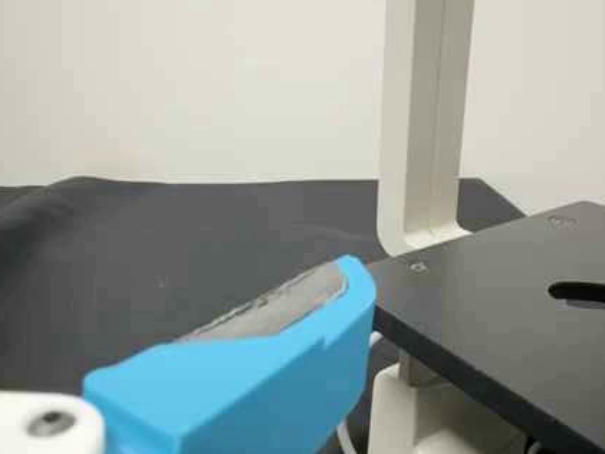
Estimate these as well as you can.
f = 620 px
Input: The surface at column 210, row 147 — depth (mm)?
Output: Depth: 1028 millimetres.
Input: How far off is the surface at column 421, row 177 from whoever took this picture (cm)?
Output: The camera is 34 centimetres from the surface at column 421, row 177.
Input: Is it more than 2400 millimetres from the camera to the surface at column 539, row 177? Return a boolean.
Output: false
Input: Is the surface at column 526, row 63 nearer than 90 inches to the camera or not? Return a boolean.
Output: true
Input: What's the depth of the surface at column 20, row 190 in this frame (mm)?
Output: 1050 millimetres.
